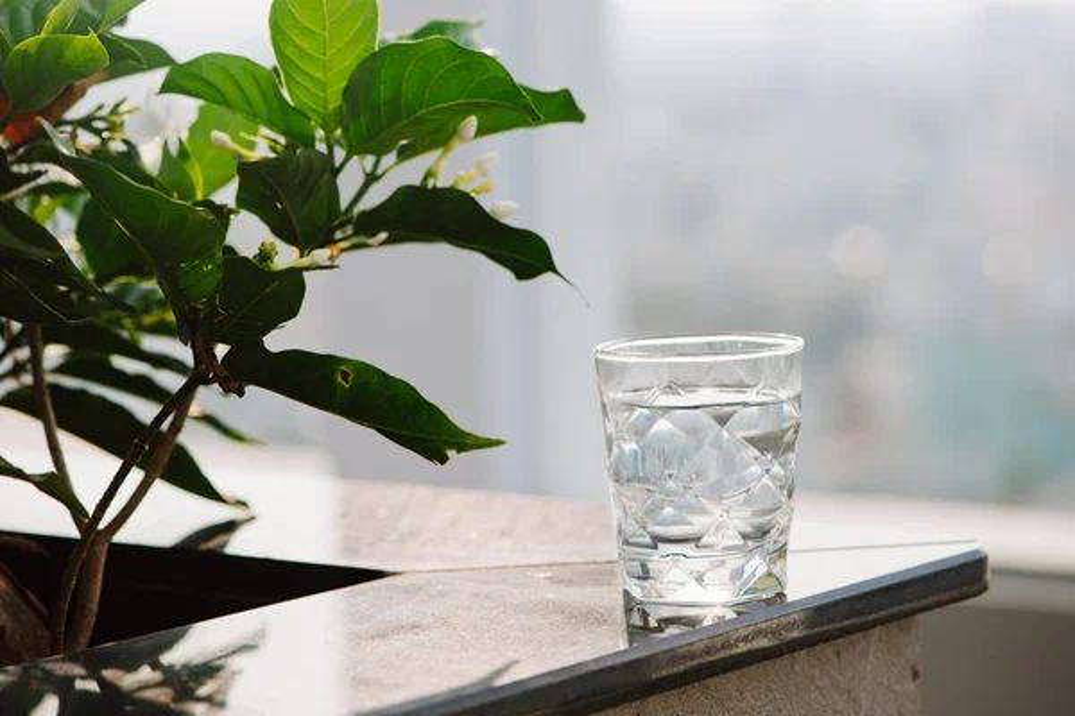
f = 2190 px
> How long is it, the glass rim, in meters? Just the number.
0.084
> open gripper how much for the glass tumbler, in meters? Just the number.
0.070
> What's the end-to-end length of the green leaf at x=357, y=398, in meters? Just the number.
0.107
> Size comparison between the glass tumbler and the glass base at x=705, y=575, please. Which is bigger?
glass tumbler
